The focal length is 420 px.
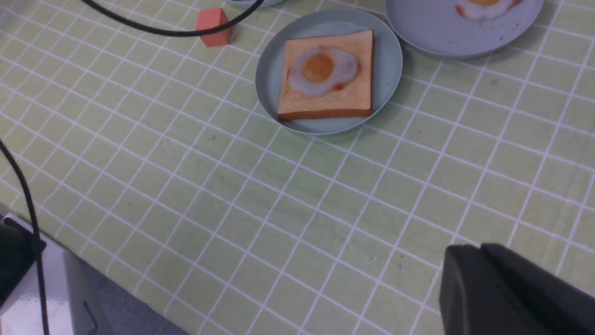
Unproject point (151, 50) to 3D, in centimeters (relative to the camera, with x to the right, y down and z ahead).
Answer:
(-23.2, -18.6, 63.2)

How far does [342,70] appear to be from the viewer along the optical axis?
20.08 inches

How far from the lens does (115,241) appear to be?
518mm

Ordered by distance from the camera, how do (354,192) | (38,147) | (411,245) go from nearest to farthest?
1. (411,245)
2. (354,192)
3. (38,147)

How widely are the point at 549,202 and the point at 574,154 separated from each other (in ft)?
0.198

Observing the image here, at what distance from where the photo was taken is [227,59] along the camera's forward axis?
0.593 metres

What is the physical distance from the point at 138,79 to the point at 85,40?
0.473 feet

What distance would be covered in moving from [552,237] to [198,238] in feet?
1.228

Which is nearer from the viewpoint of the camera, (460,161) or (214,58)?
(460,161)

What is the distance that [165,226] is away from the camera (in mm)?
511

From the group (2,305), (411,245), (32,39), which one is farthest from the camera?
(32,39)

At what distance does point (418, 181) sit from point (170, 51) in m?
0.406

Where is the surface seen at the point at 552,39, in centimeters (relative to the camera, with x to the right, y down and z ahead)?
(28.7, -15.8, 49.3)

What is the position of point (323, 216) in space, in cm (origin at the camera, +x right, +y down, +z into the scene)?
(1.9, 4.6, 47.1)

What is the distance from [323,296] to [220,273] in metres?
0.121

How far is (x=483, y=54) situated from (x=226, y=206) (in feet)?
1.144

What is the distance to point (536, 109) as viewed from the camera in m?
0.465

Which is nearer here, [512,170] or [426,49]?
[512,170]

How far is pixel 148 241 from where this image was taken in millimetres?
508

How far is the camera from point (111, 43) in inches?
25.91

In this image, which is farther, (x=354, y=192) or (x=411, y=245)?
(x=354, y=192)

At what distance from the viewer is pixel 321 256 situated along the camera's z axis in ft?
1.488

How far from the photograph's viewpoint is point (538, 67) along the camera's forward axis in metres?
0.484
